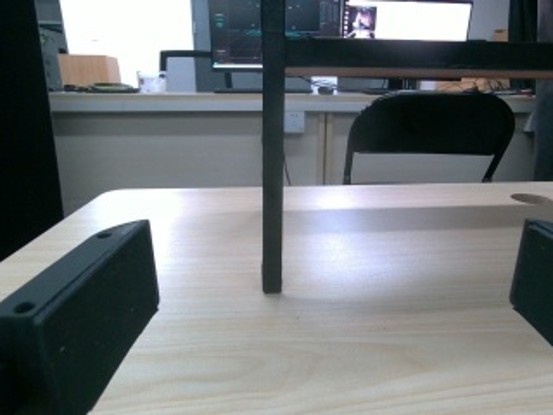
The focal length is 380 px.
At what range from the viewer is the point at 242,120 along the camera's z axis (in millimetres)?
1457

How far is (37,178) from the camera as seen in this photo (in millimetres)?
1219

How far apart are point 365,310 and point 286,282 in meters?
0.067

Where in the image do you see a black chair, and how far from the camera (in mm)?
(434, 140), 973 mm

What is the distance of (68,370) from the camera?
0.064 m

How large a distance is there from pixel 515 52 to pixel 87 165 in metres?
1.512

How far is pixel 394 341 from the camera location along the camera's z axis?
0.222 meters

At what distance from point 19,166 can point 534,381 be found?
4.516ft

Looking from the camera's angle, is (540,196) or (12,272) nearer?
(12,272)

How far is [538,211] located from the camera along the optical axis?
439 millimetres

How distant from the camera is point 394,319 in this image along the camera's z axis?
0.244 meters

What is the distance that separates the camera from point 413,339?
0.732 feet

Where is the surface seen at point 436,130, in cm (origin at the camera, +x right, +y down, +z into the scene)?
(41.8, -20.1, 95.9)

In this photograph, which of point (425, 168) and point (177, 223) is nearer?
point (177, 223)

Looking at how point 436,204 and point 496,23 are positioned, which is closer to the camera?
point 436,204

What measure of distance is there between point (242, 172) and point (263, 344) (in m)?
1.310

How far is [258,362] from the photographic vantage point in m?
0.210

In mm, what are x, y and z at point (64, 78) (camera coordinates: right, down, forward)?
(-1883, -1148, 3438)
